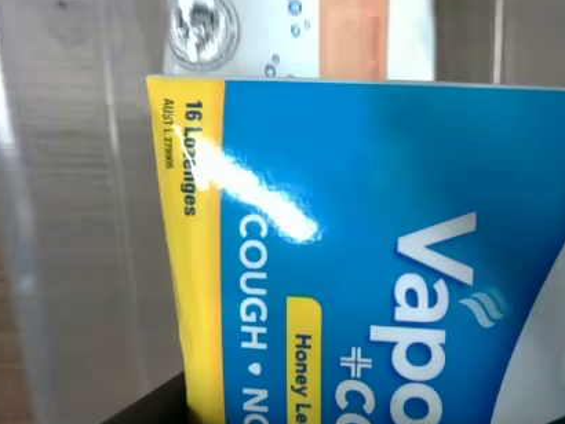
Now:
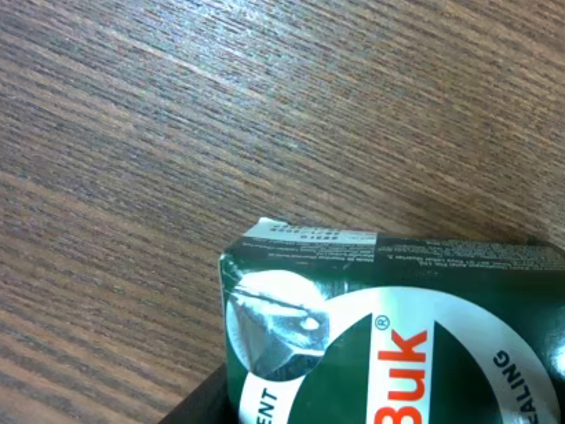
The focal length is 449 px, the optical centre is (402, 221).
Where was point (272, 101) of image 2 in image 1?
out of view
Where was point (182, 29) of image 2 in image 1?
out of view
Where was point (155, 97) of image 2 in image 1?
out of view
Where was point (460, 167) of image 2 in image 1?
out of view
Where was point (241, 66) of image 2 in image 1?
out of view
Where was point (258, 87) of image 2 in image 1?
out of view
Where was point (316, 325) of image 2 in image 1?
out of view
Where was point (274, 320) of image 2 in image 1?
out of view
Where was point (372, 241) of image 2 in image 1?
out of view
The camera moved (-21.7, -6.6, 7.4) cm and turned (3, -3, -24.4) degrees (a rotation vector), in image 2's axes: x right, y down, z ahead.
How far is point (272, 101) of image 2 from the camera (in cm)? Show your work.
Same point in image 1: out of view, so can't triangulate
Depth by eye: about 9.0 cm
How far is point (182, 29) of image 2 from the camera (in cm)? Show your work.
Same point in image 1: out of view, so can't triangulate
Depth by eye: about 8.8 cm
